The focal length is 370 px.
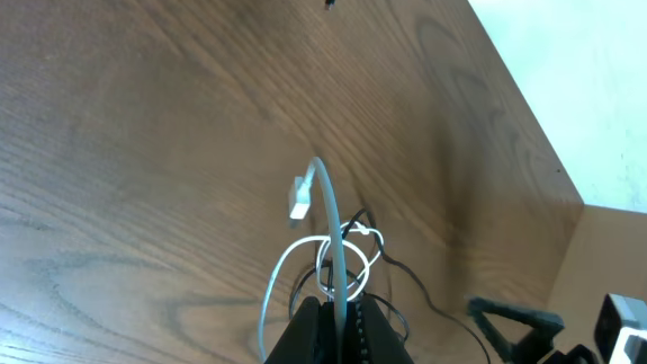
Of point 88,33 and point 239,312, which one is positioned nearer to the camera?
point 88,33

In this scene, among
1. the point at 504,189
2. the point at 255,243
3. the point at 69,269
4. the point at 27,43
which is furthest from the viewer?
the point at 504,189

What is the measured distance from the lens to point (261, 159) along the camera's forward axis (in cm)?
40.7

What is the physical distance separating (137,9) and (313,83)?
186 millimetres

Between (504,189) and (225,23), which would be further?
(504,189)

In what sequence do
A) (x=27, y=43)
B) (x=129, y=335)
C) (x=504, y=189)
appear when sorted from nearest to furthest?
(x=27, y=43), (x=129, y=335), (x=504, y=189)

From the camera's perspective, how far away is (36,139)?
295 millimetres

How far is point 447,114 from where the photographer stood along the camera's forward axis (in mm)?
577

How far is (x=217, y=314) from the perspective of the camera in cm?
40.3

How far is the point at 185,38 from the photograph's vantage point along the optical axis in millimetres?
346

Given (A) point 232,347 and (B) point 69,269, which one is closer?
(B) point 69,269

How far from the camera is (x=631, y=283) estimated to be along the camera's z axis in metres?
0.818

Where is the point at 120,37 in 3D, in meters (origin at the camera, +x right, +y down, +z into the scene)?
(-0.171, -0.122, 0.317)

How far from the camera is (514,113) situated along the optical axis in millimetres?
692

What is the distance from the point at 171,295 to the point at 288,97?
24.2cm

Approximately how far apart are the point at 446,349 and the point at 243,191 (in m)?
0.522

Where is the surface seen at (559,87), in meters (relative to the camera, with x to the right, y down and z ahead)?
(0.424, -0.170, 0.634)

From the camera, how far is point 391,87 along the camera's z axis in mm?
501

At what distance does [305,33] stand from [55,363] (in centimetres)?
39.9

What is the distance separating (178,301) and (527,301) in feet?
2.672

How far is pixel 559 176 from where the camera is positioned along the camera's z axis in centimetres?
85.2

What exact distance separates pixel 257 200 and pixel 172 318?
147mm

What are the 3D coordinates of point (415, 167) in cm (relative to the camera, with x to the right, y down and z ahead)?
(14.1, -2.2, 55.1)
